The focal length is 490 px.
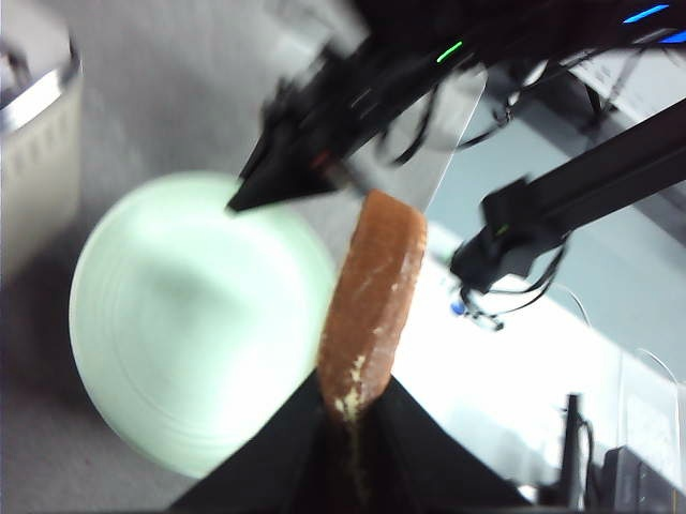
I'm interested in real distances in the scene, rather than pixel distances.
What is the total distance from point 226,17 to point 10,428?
0.558 metres

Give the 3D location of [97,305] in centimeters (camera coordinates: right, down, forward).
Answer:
(-14.6, 2.8, 28.2)

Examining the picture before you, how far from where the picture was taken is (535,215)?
494mm

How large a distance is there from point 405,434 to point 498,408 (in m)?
0.497

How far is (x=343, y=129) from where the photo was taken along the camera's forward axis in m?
0.320

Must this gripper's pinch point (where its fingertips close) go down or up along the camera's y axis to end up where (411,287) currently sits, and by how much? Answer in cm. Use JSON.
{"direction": "up", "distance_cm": 2.4}

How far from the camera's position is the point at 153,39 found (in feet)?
1.929

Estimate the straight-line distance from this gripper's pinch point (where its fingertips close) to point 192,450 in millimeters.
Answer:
211

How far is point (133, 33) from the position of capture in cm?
57.8

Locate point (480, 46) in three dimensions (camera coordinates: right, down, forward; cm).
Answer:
(7.9, -12.9, 29.8)

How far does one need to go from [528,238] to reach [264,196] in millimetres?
300

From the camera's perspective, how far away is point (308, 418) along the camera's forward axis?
0.300 feet

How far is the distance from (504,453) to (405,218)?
1.589 feet

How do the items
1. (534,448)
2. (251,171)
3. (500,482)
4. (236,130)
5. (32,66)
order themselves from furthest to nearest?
(236,130) > (534,448) > (251,171) > (32,66) > (500,482)

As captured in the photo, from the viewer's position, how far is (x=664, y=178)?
0.429 m

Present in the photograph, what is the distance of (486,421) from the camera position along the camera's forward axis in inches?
20.52

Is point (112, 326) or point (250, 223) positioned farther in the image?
point (250, 223)

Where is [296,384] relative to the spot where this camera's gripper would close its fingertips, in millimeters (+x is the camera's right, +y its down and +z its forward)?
(-39, 58, 211)

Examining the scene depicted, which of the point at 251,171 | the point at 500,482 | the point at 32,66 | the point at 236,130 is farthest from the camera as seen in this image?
the point at 236,130

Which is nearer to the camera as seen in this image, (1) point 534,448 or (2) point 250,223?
(2) point 250,223

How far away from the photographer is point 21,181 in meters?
0.304

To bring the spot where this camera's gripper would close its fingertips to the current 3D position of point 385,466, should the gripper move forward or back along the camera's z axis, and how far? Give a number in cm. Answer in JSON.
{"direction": "back", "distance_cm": 3.2}

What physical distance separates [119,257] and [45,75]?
112 mm

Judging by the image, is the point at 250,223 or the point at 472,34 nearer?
the point at 472,34

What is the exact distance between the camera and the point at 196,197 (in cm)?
33.2

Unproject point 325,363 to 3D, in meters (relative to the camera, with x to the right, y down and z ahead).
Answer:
(-0.005, 0.021, 0.096)

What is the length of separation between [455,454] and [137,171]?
483mm
